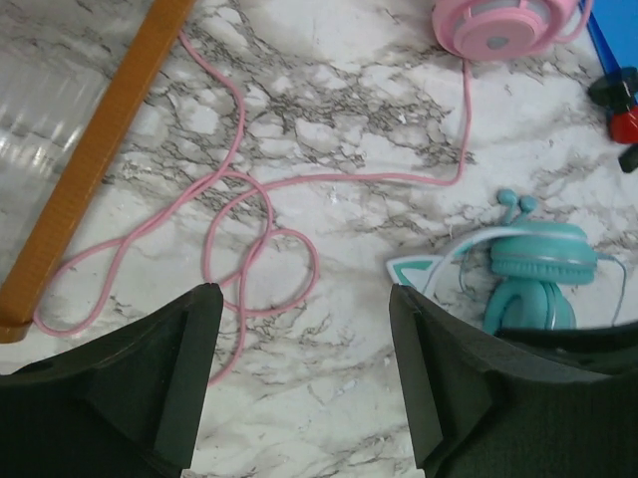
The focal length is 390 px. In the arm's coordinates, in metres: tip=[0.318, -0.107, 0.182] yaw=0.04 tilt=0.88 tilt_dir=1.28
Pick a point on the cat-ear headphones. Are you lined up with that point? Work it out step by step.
Cat-ear headphones: pixel (481, 30)
Going straight down, the gripper lands at: (234, 255)
Error right in the picture ≈ 0.179 m
Error up in the picture ≈ 0.174 m
Picture right, in the arm's axes = (cos(yaw), sin(yaw)) = (cos(0.04), sin(0.04)) = (0.999, 0.040)
Picture up, in the arm's axes = (-sin(yaw), cos(yaw)) = (-0.040, 0.999)
Move = error right · picture right + error up · picture up = 0.179 · (0.999, 0.040) + 0.174 · (-0.040, 0.999) = (0.172, 0.181) m
Goal = tip + move = (0.318, -0.107) + (0.172, 0.181) = (0.490, 0.074) m
Distance to move = √(0.172² + 0.181²) = 0.250 m
Lined up (within 0.02 m)? 0.250 ≥ 0.02, so no
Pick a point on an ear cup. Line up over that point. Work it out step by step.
Ear cup: pixel (563, 259)
Going straight down, the gripper lands at: (234, 255)
Error right in the picture ≈ 0.273 m
Error up in the picture ≈ -0.007 m
Picture right, in the arm's axes = (cos(yaw), sin(yaw)) = (cos(0.04), sin(0.04)) = (0.999, 0.040)
Picture up, in the arm's axes = (-sin(yaw), cos(yaw)) = (-0.040, 0.999)
Move = error right · picture right + error up · picture up = 0.273 · (0.999, 0.040) + (-0.007) · (-0.040, 0.999) = (0.273, 0.004) m
Goal = tip + move = (0.318, -0.107) + (0.273, 0.004) = (0.591, -0.103) m
Distance to move = √(0.273² + 0.004²) = 0.273 m
Lined up to begin with (within 0.02 m)? 0.273 ≥ 0.02, so no
